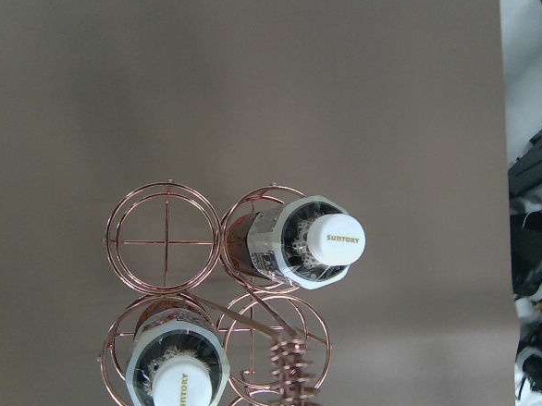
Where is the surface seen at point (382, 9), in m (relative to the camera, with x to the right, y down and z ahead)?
(0.147, -0.255, 0.569)

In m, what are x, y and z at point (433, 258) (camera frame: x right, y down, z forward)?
(0.210, 0.072, 0.560)

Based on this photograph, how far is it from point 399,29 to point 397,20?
0.037 feet

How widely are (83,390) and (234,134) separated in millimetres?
342

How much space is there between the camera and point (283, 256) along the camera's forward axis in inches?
11.38

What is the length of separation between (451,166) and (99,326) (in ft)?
1.579

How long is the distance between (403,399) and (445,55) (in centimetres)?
45.0

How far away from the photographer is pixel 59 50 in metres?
0.497

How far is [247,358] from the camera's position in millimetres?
513

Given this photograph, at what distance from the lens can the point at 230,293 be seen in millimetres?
514

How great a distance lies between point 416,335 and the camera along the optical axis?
549 mm

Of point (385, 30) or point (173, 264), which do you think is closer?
point (173, 264)

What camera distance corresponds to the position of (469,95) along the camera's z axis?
1.912 feet

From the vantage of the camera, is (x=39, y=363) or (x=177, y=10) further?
(x=177, y=10)

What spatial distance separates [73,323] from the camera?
482 mm

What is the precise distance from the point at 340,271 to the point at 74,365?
357 millimetres

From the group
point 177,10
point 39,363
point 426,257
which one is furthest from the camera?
point 426,257

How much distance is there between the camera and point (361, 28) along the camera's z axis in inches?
22.15

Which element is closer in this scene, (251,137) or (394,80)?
(251,137)

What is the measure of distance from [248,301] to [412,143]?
0.292 meters

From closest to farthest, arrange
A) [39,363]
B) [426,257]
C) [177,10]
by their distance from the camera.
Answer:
1. [39,363]
2. [177,10]
3. [426,257]

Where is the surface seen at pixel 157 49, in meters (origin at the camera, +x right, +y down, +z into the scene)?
(-0.136, -0.185, 0.516)

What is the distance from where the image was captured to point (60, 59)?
49.7cm
